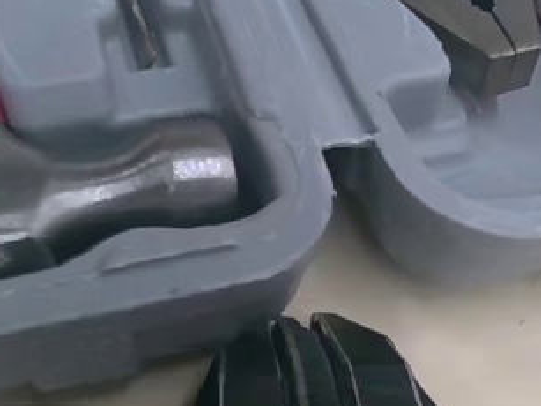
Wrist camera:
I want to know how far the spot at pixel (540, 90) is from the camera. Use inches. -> about 4.8 inches
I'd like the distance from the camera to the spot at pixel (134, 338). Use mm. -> about 82 millimeters
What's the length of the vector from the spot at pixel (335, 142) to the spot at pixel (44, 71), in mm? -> about 44 millimeters
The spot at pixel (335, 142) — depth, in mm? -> about 97 millimeters
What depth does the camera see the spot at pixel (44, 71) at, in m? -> about 0.104 meters
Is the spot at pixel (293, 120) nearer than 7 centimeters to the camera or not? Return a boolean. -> false
